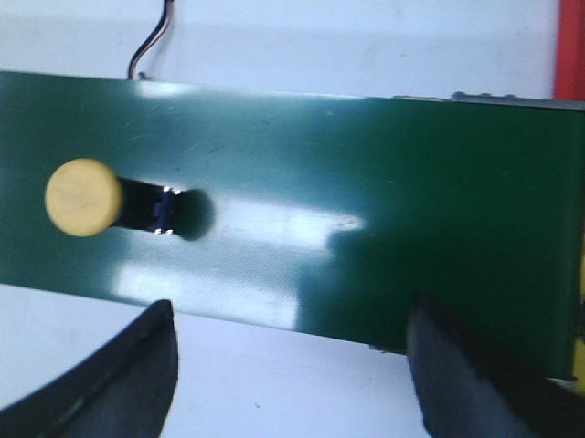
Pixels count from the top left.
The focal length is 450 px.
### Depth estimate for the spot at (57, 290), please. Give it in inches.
11.4 inches

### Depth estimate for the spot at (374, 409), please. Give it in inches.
12.8 inches

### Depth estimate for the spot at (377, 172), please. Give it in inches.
10.4 inches

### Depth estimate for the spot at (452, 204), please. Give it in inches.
10.1 inches

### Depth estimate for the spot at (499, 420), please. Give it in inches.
2.8 inches

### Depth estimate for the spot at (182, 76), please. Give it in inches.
14.2 inches

